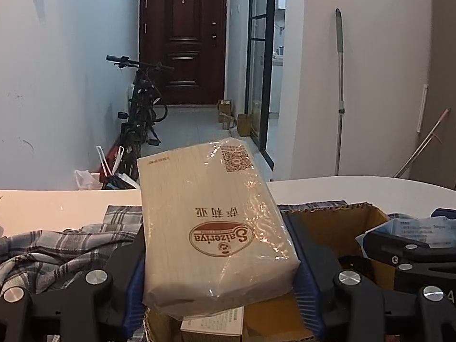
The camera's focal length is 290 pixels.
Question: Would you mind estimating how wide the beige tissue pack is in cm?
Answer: 4.9 centimetres

